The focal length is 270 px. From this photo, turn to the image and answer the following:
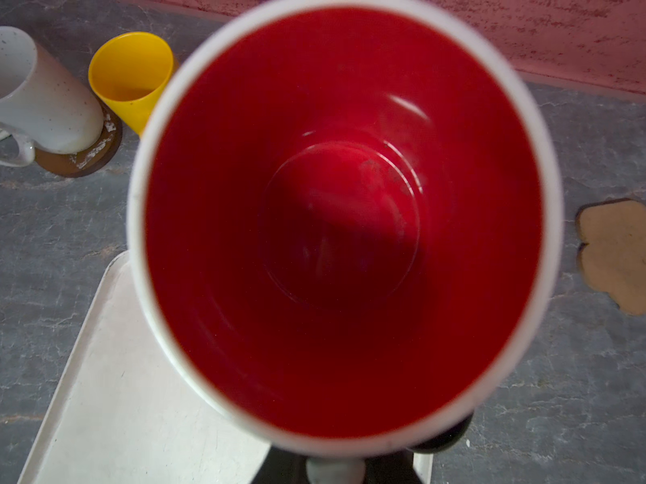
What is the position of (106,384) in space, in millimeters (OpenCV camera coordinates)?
(-230, 141, 297)

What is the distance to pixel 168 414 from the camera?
0.289 m

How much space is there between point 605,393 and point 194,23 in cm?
68.8

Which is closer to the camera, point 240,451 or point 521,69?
point 240,451

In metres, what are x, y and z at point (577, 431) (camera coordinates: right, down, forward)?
(0.261, 0.181, 0.275)

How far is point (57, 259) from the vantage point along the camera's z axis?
1.096ft

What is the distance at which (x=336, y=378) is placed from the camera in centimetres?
7.2

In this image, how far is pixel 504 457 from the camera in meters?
0.272

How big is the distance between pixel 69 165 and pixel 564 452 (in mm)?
638

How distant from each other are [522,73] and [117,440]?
26.04 inches

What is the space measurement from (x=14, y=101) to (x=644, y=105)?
0.740 m

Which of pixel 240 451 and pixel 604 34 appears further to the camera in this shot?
pixel 604 34

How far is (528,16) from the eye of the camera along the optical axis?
12.94 inches

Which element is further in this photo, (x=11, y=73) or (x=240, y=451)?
(x=11, y=73)

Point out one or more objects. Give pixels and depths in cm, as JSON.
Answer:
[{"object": "lobed cork coaster", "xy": [631, 255], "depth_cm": 30.6}]

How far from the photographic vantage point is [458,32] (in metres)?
0.050

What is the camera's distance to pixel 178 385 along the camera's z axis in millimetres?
295

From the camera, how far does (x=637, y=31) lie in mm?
315
